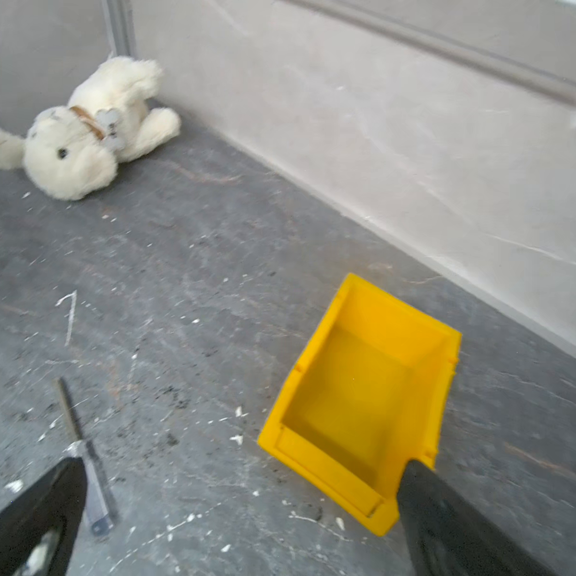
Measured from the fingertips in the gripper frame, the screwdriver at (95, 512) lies fourteen centimetres to the left, nineteen centimetres down and ten centimetres forward.
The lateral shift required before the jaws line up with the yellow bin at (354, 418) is ten centimetres to the right.
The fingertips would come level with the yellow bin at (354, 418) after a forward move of eighteen centimetres.
